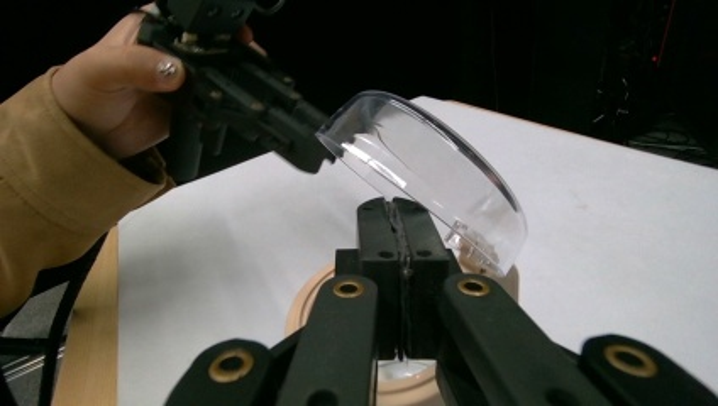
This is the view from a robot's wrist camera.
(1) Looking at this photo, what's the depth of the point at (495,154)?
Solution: 16.6 inches
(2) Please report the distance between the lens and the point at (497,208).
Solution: 4.1 inches
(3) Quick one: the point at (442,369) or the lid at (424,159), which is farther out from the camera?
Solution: The lid at (424,159)
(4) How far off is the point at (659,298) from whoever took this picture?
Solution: 9.1 inches
